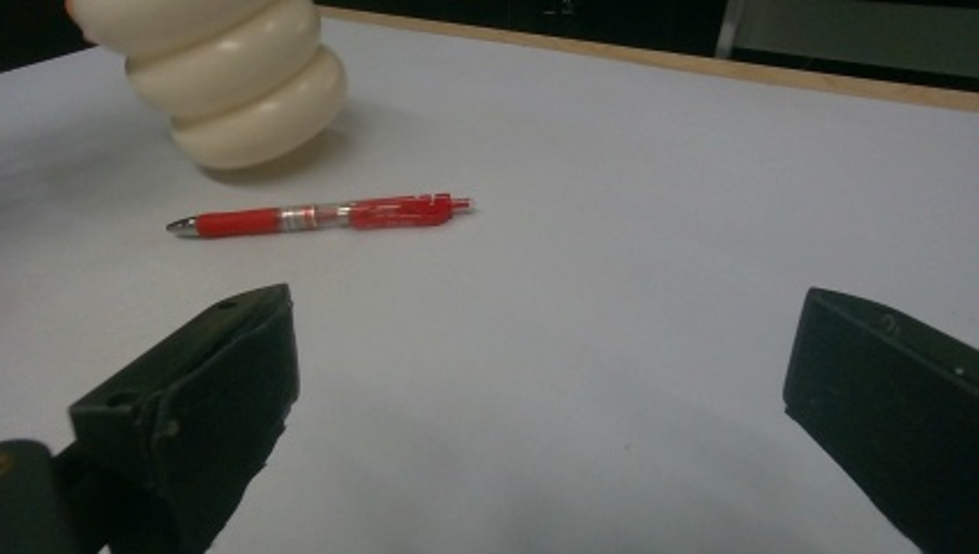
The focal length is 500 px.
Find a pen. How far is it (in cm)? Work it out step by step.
Location: (423, 211)
Endpoints: (169, 224), (469, 207)
Size in pixels = √((469 - 169)² + (224 - 207)²) = 300 px
Real size ≈ 14.9 cm
Distance from the camera = focal length × real size / size in pixels = 500 × 14.9 / 300 = 24.8 cm
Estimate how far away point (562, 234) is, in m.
0.24
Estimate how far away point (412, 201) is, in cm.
24.5
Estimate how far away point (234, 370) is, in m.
0.07
